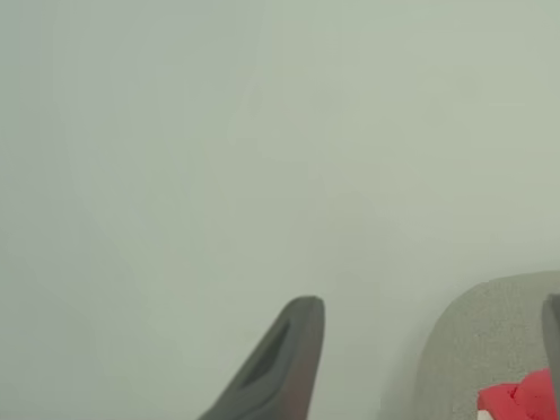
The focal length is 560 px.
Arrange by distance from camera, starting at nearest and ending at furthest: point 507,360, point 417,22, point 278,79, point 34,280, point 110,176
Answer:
1. point 507,360
2. point 417,22
3. point 278,79
4. point 110,176
5. point 34,280

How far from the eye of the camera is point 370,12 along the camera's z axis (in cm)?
49.0

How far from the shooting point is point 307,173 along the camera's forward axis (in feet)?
1.866

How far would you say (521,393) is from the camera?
0.250 meters

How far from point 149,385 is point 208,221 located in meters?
0.267

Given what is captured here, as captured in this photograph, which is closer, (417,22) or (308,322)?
(308,322)

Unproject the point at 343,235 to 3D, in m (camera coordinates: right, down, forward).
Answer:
(0.064, 0.025, 0.585)

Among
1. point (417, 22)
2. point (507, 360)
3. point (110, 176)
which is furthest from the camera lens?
point (110, 176)

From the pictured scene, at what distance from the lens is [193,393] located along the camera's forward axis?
74.5cm

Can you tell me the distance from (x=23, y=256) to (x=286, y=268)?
0.979 feet

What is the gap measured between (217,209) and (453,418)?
1.145ft

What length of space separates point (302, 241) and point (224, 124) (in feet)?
0.436

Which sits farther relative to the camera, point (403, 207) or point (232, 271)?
point (232, 271)

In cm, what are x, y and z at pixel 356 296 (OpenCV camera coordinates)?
(8.0, 9.3, 61.3)

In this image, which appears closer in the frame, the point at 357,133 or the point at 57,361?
the point at 357,133

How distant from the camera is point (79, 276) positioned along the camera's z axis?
0.709m

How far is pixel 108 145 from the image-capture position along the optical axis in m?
0.625

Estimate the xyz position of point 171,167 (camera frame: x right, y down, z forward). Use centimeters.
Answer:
(-10.1, -3.9, 61.4)

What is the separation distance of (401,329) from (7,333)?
487mm

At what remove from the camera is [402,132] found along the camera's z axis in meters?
0.521

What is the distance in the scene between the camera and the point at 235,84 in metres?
0.556

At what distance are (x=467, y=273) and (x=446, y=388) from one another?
20.2 centimetres

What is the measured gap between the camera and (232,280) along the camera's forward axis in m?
0.652
